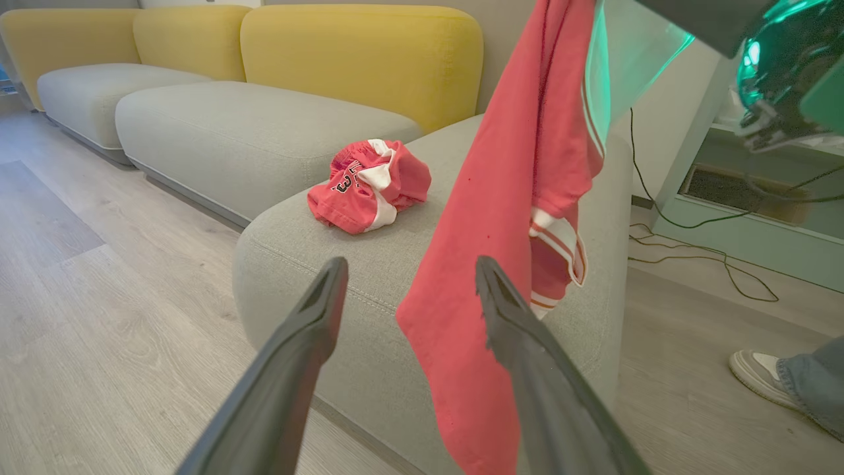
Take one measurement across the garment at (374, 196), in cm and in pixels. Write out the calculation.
Actual size ≈ 13.4 cm
Edge pixels: (342, 149), (392, 223)
Size in the image = √((392 − 342)² + (223 − 149)²) = 89 px
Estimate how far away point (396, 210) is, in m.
0.45
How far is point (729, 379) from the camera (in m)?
0.70
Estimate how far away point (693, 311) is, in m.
0.89
